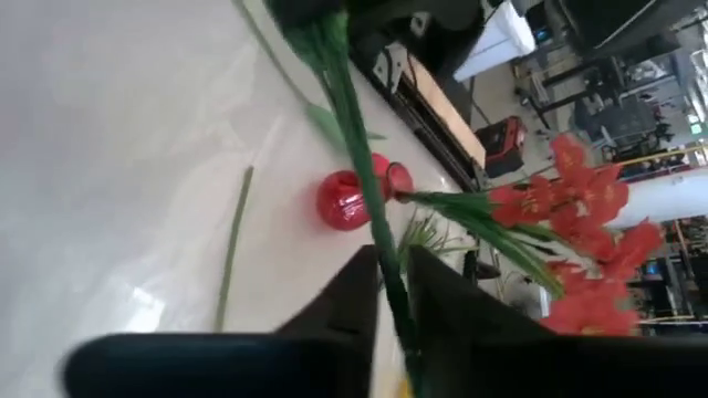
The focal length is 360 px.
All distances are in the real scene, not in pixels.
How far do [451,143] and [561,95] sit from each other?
4359 mm

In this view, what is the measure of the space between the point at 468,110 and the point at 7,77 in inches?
118.38

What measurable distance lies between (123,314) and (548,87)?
197.72 inches

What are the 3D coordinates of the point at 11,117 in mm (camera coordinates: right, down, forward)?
(-227, -54, 232)

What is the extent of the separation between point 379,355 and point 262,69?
0.36 meters

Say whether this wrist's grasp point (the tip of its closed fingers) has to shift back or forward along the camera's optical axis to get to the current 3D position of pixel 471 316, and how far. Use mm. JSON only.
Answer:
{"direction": "back", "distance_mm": 45}

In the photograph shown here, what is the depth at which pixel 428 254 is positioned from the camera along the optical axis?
0.310ft

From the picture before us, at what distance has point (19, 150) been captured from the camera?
23.0cm

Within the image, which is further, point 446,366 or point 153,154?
point 153,154

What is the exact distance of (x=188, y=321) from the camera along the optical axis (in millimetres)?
284

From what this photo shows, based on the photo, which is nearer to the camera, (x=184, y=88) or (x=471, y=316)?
(x=471, y=316)

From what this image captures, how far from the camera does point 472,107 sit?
304.3 centimetres

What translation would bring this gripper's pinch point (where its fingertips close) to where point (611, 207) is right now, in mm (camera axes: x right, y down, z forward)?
(149, -14, 114)

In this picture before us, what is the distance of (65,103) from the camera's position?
255 mm

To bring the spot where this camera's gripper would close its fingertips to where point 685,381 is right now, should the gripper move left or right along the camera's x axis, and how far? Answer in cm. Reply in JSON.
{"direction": "right", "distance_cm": 2.1}

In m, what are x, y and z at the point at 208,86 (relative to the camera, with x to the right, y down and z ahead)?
(-0.145, -0.110, 0.344)

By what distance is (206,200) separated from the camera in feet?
1.04

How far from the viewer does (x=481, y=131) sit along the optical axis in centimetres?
283.9

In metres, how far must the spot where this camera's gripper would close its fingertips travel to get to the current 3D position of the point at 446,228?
0.54

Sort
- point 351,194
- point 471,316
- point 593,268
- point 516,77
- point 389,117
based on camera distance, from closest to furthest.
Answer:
1. point 471,316
2. point 593,268
3. point 351,194
4. point 389,117
5. point 516,77

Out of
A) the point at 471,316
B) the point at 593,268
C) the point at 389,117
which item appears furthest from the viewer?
the point at 389,117

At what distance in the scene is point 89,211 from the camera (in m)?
0.25

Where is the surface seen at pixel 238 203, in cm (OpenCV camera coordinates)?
(-11.5, 0.3, 34.0)

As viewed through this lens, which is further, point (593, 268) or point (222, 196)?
point (222, 196)

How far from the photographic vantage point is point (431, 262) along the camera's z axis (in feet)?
0.30

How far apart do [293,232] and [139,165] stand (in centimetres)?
15.7

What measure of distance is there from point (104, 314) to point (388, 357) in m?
0.31
